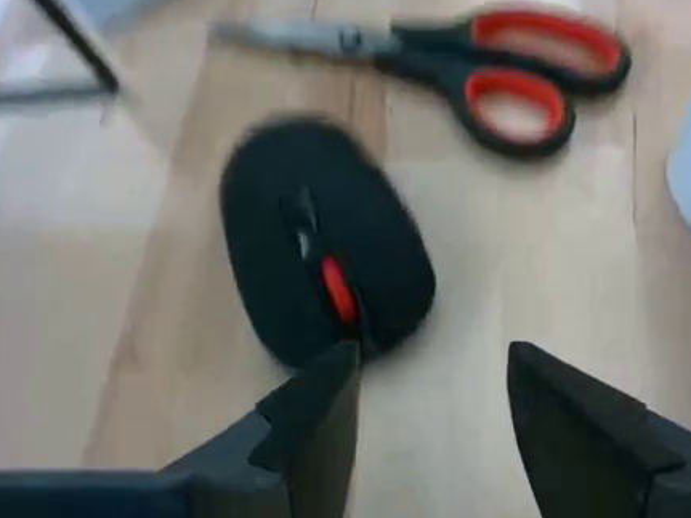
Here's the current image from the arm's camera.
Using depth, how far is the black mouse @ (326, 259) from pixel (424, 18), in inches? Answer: 5.9 in
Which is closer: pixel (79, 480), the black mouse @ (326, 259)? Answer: pixel (79, 480)
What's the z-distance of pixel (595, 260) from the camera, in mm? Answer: 173 mm
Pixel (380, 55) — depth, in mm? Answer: 229 mm
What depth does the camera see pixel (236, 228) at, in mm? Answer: 172 mm
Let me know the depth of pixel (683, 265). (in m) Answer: 0.165 m
